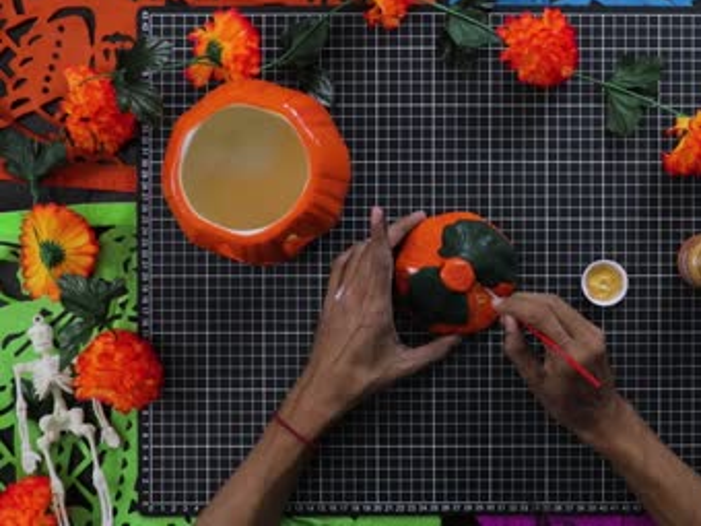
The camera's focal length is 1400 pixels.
**Can you tell how far the black cutting mat is from the camera in centimeters? No need to be exact. Number only.**
125

**What's the depth to the orange ceramic pumpkin at 256,172 in centimeters? No need to be exact. Number only.**
116

**how far away is the paintbrush at 557,349 from the black cutting mat at 555,232
Measure in centimeters. No need to be exact. Number only.**
14

